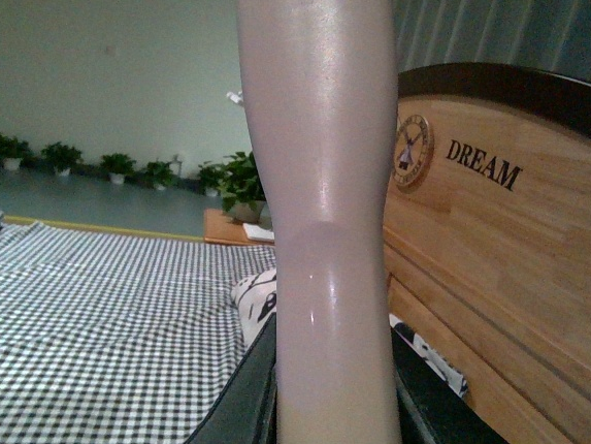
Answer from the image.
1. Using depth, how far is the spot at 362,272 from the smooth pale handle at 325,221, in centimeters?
1.2
